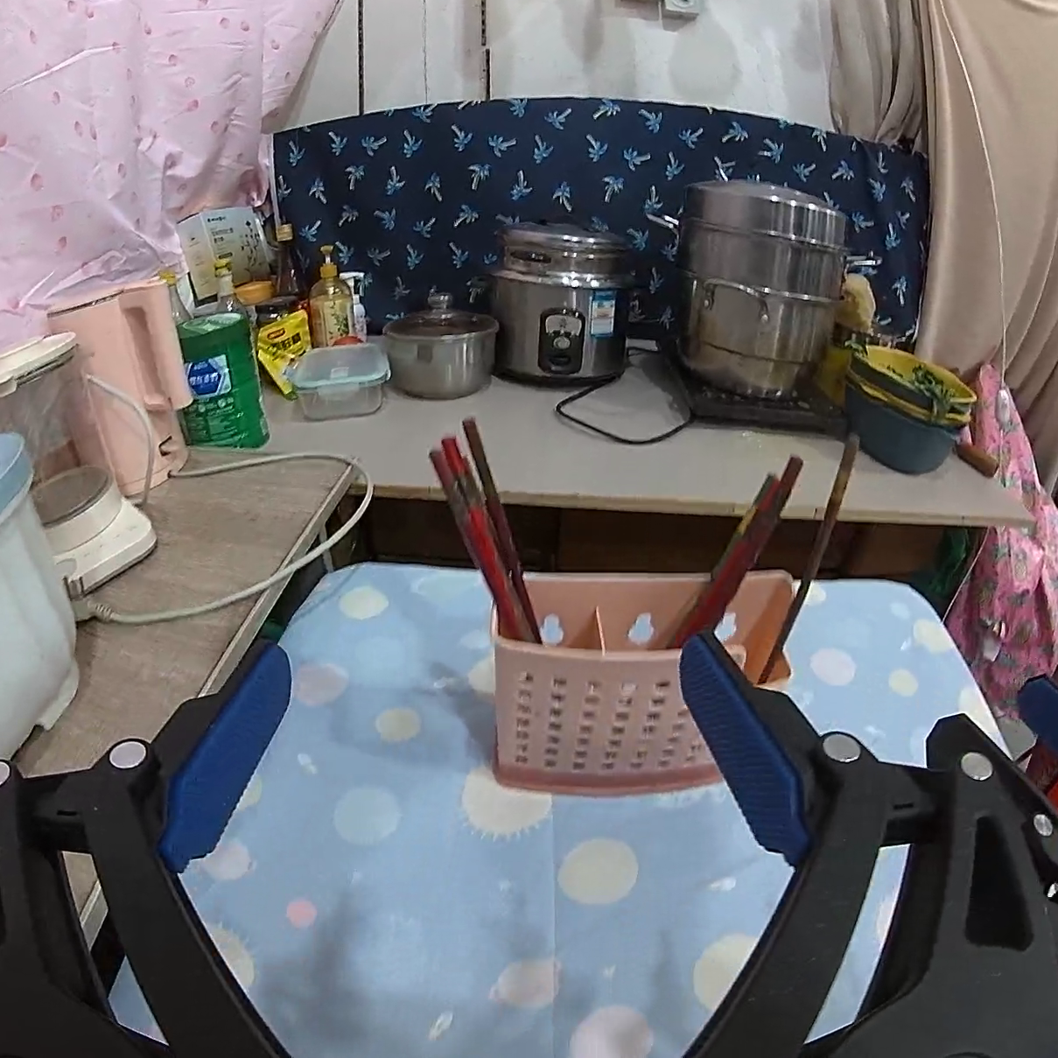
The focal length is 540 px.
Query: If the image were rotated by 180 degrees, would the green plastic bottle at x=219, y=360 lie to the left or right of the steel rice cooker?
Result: right
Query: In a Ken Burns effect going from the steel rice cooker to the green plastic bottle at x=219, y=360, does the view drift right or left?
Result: left
